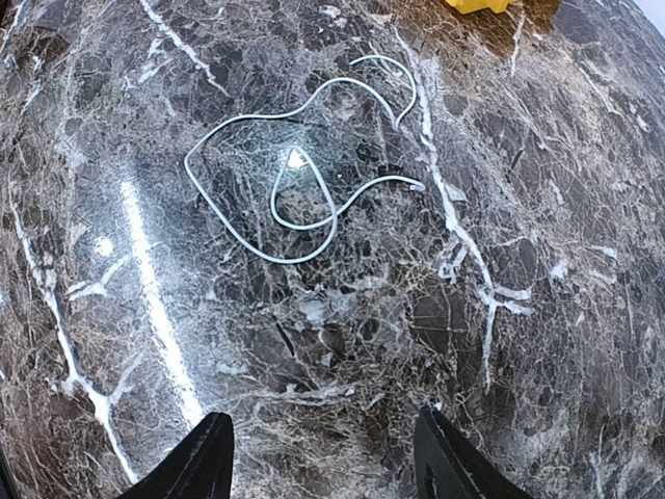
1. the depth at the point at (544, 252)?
~17.1cm
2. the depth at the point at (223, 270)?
~17.4cm
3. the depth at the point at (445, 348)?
~16.2cm
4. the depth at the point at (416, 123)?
~19.0cm
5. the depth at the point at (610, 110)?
~19.2cm
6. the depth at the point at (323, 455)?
~15.3cm
